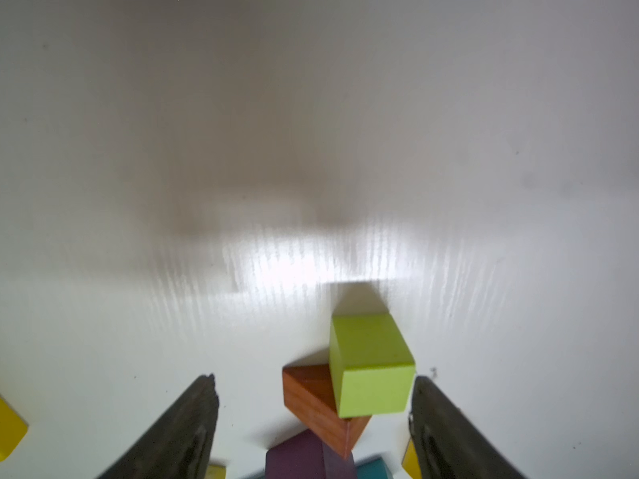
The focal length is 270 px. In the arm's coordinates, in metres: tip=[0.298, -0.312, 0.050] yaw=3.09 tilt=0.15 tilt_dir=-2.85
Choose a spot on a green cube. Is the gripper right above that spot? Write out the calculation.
Green cube: at (371, 358)
Going straight down, the gripper lands at: (303, 320)
Offset right in the picture ≈ 0.025 m
Offset up in the picture ≈ -0.001 m
Picture right, in the arm's axes = (cos(yaw), sin(yaw)) = (cos(3.09), sin(3.09)) = (-0.999, 0.052)
Picture up, in the arm's axes = (-sin(yaw), cos(yaw)) = (-0.052, -0.999)
Move = offset right × picture right + offset up × picture up = 0.025 × (-0.999, 0.052) + (-0.001) × (-0.052, -0.999) = (-0.025, 0.002) m
Goal = tip + move = (0.298, -0.312) + (-0.025, 0.002) = (0.273, -0.310) m
Distance to move = √((-0.025)² + 0.002²) = 0.025 m
Lined up (within 0.02 m)? 0.025 ≥ 0.02, so no
